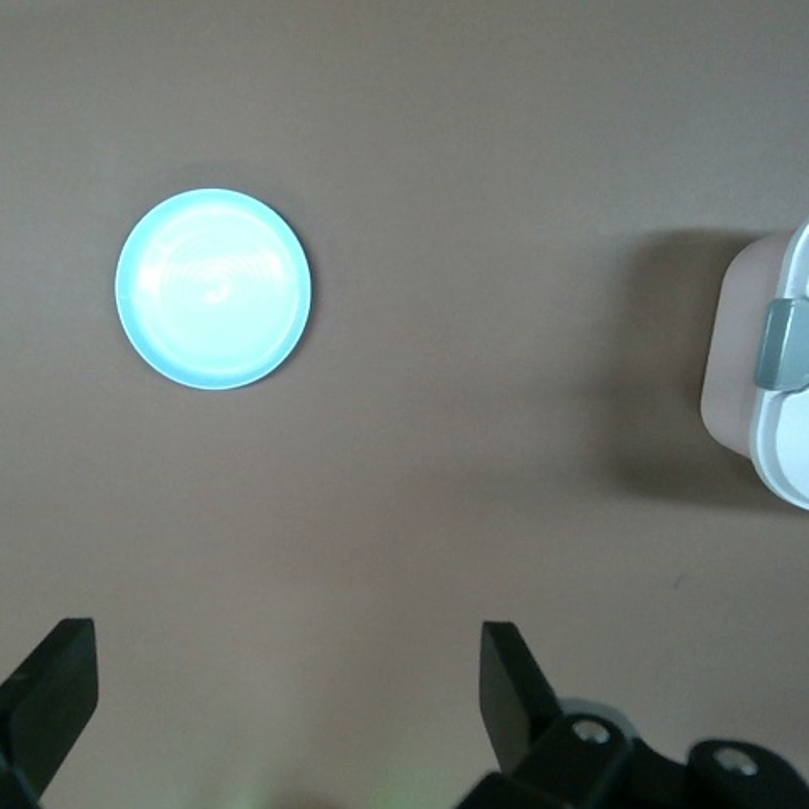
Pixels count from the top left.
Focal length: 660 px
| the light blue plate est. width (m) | 0.184 |
